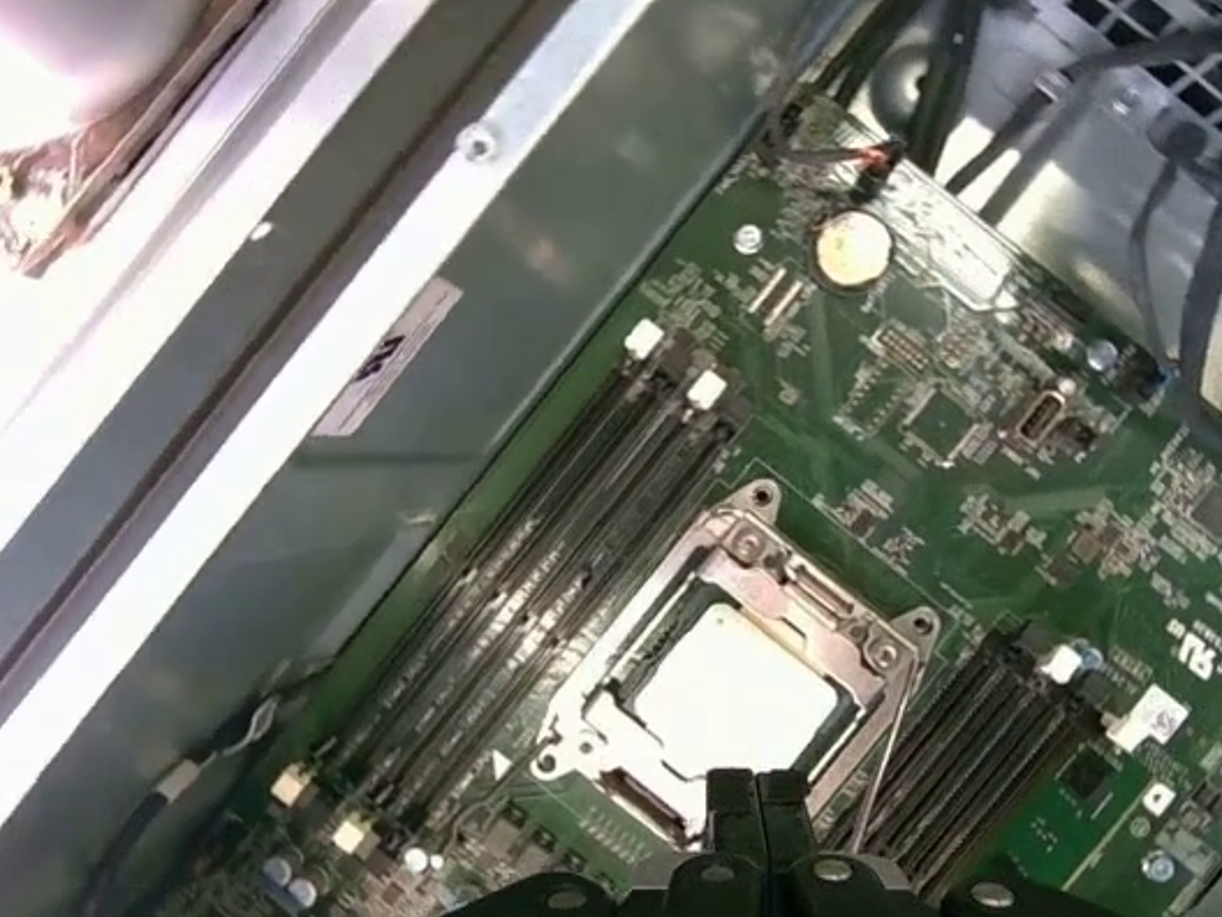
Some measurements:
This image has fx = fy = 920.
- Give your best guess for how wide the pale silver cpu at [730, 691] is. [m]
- 0.044m
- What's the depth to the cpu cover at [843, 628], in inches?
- 9.8in
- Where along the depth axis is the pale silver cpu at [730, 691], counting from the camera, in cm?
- 24.2cm
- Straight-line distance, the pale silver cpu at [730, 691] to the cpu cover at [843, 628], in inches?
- 1.4in
